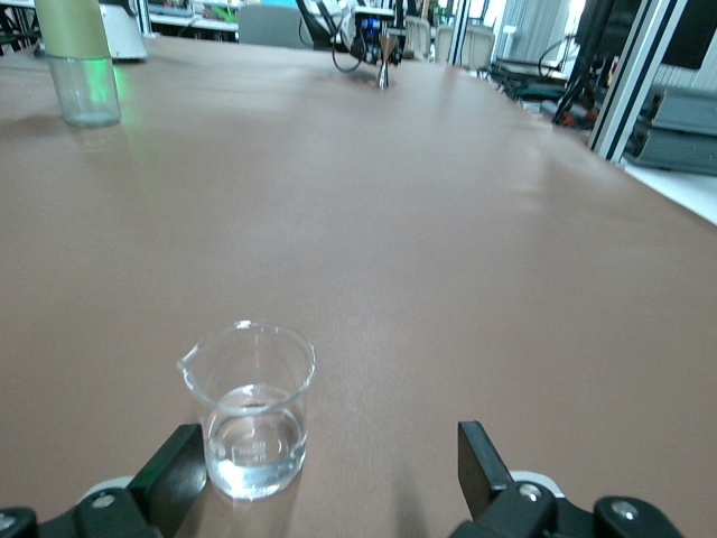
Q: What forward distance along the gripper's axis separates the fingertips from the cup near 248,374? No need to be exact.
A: Approximately 7 cm.
